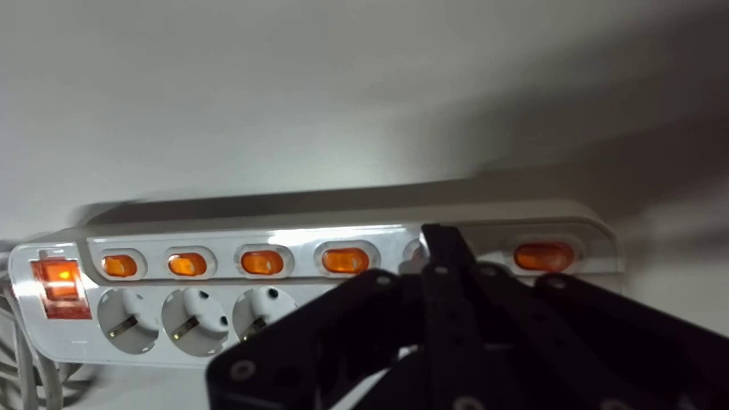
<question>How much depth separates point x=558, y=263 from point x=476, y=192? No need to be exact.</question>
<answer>In this image, point x=476, y=192 is behind point x=558, y=263 by roughly 4 cm.</answer>
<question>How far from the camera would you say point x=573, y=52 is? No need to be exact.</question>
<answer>Along the camera's viewing axis, point x=573, y=52 is 18 cm out.</answer>
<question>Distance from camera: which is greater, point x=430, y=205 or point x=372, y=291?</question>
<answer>Checking point x=430, y=205 against point x=372, y=291, the farther from the camera turns out to be point x=430, y=205.</answer>
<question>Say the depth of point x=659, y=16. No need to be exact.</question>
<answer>Seen from the camera, point x=659, y=16 lies at a depth of 17 cm.</answer>
